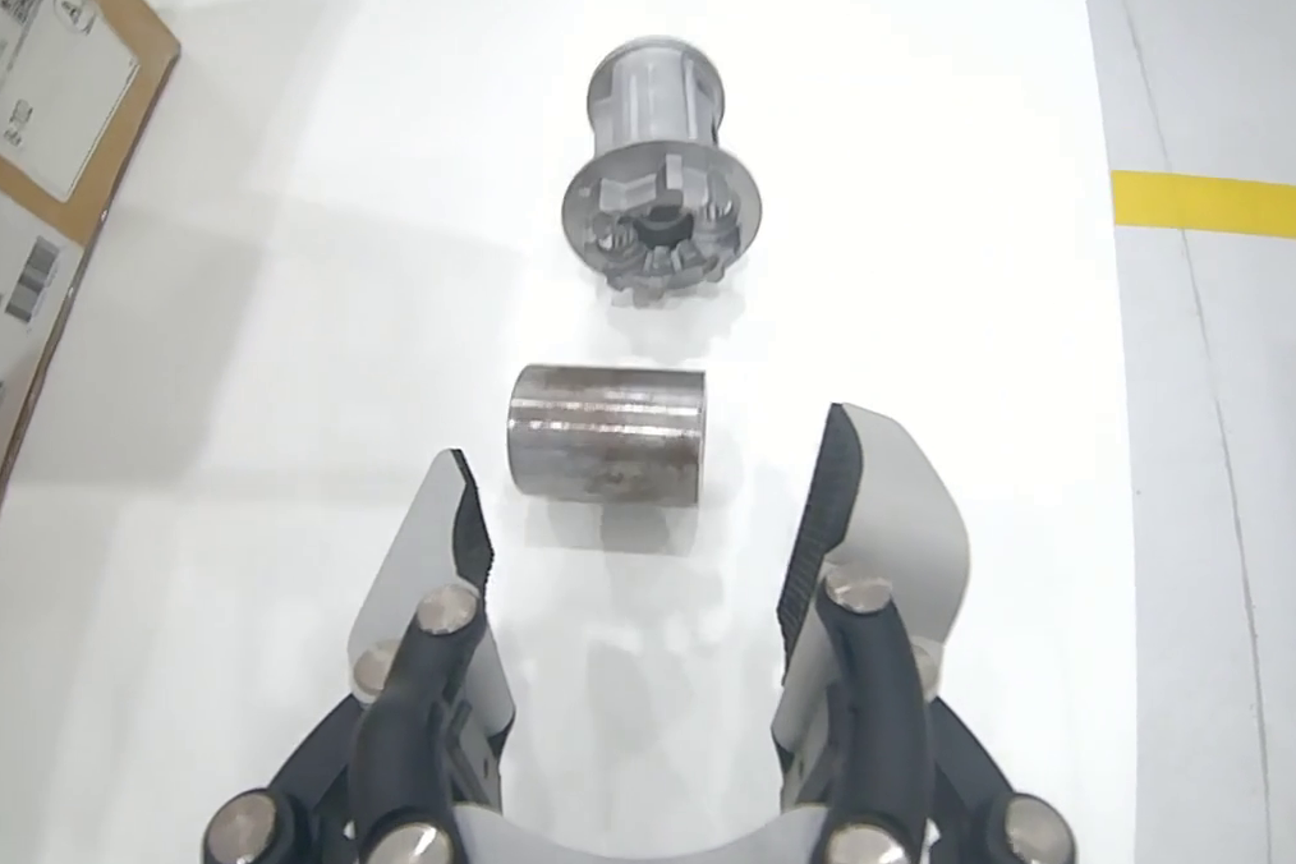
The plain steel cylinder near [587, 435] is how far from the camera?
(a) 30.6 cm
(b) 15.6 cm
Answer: b
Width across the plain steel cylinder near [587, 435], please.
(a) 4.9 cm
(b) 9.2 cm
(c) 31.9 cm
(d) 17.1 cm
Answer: a
